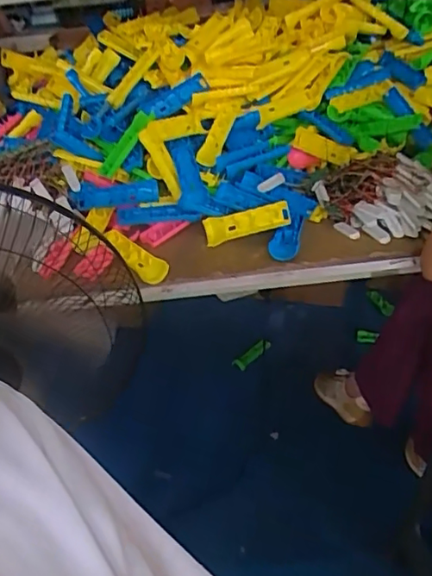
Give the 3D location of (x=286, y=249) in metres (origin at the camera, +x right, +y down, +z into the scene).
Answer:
(0.127, -0.069, 1.032)

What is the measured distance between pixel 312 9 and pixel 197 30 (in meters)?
0.324

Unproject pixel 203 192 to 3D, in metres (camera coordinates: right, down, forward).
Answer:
(-0.027, -0.192, 1.143)

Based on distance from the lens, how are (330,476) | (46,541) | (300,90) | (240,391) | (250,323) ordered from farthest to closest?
(250,323)
(240,391)
(330,476)
(300,90)
(46,541)

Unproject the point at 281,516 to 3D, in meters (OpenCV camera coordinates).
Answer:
(0.178, 0.623, 1.518)

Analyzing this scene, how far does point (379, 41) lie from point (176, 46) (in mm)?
558

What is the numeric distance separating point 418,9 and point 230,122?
0.668 meters

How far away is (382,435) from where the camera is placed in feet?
4.799

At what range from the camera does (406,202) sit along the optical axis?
1.074 metres

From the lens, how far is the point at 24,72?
157.4cm

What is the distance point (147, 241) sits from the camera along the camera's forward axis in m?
1.106

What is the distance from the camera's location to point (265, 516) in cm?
154.4

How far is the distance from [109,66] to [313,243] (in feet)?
2.652

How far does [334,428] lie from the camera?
1.600 m

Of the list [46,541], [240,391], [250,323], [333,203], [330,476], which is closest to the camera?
[46,541]

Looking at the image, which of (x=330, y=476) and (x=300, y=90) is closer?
(x=300, y=90)

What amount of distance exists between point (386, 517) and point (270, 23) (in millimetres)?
1281

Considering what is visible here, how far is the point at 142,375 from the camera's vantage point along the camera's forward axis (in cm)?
199.1

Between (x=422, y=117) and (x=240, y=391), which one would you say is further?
(x=240, y=391)

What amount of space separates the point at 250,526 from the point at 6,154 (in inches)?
45.23

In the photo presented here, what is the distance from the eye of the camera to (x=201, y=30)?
1458 millimetres

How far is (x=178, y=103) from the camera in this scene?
1288 millimetres

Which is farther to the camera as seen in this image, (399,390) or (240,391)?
(240,391)
